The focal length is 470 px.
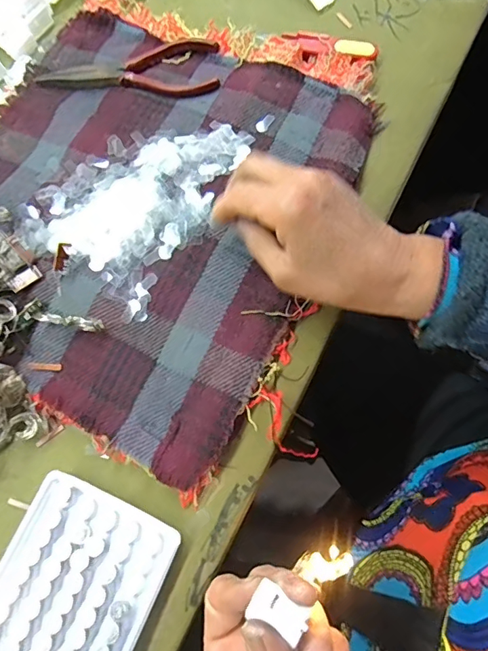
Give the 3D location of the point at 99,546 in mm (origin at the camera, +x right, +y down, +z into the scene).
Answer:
(-87, 133, 286)

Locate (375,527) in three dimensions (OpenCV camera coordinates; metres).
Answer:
(0.114, 0.176, 0.412)

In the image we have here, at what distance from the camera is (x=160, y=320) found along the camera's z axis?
33.2cm

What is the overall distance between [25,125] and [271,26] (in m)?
0.241

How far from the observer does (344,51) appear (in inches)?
15.65

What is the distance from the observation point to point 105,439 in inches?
12.10

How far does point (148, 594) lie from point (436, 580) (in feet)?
0.608

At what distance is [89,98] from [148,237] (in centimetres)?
14.8

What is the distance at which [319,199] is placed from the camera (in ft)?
0.878

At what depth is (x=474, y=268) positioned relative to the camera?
10.69 inches

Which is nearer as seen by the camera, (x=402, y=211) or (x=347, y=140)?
(x=347, y=140)

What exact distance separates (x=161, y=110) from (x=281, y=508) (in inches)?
32.58

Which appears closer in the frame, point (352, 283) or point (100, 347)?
point (352, 283)

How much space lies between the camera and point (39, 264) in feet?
1.135

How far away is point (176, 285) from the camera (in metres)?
0.338

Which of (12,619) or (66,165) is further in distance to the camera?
(66,165)

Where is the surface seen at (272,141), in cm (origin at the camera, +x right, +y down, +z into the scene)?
(2.2, -14.2, 36.6)

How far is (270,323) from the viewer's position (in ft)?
1.055

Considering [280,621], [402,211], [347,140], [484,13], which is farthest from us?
[402,211]

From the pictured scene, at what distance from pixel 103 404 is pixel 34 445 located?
61 mm

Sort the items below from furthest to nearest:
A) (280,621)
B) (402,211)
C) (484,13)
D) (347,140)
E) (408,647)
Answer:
(402,211)
(484,13)
(347,140)
(408,647)
(280,621)

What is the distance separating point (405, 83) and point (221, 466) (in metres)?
0.339

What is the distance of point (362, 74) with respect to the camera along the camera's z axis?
1.253 feet
